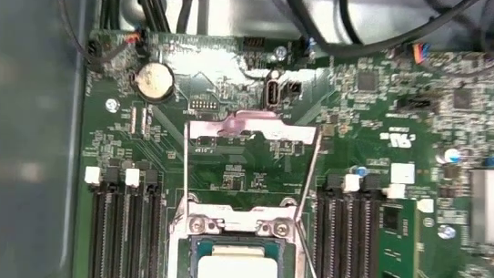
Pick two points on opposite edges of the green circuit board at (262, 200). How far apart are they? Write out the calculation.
Actual span: about 22.4 cm
Endpoints: (78, 200), (469, 200)
Span in pixels = 469 - 78 = 391 px
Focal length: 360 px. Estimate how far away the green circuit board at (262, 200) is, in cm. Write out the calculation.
Depth = focal length * actual span / span in pixels = 360 * 22.4 / 391 = 20.6 cm
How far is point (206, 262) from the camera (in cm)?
19.3
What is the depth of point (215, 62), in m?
0.209
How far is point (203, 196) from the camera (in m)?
0.203
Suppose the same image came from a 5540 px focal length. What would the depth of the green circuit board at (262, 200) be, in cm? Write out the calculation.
Depth = focal length * actual span / span in pixels = 5540 * 22.4 / 391 = 317.4 cm
